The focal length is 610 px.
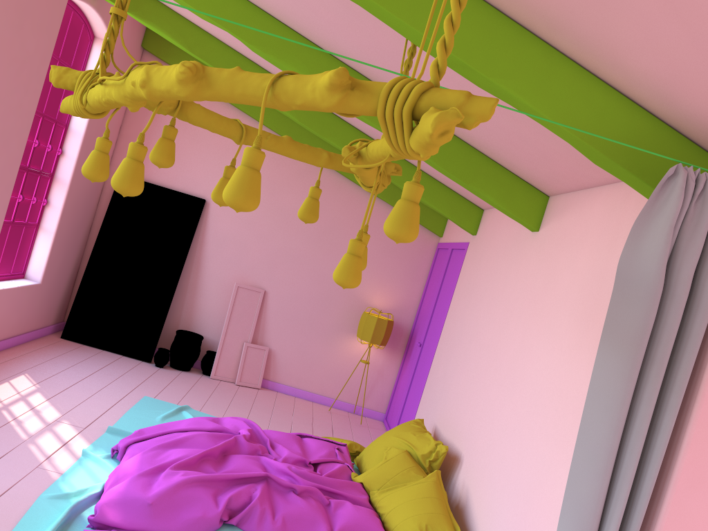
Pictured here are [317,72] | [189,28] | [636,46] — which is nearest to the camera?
[636,46]

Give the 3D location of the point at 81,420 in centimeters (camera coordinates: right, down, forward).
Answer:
(-237, 128, 533)

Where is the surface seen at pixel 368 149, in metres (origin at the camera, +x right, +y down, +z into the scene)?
(0.05, -0.40, 2.02)

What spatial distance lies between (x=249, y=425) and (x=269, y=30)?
317cm

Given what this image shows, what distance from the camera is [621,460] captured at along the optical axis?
2.47m

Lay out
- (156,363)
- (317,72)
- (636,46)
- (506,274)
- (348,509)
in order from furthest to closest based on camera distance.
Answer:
(156,363)
(506,274)
(317,72)
(348,509)
(636,46)

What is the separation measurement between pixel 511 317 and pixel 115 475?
307 centimetres

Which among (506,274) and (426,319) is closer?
(506,274)

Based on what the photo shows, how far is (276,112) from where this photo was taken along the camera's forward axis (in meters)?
8.04

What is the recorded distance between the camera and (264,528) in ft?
12.6

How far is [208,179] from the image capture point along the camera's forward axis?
815 centimetres

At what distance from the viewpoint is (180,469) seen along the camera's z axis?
160 inches

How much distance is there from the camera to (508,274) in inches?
201

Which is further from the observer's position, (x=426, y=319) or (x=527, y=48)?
(x=426, y=319)

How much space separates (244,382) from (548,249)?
4902 millimetres

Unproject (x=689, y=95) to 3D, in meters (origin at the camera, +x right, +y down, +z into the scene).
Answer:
(1.31, -0.69, 2.39)

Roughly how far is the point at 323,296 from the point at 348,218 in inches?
43.3

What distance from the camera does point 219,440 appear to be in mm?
4771

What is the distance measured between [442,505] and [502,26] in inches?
124

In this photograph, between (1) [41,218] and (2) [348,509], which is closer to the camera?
(2) [348,509]

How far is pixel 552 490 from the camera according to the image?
10.9ft

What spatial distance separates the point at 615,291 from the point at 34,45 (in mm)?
5289

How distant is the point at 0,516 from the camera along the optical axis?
141 inches
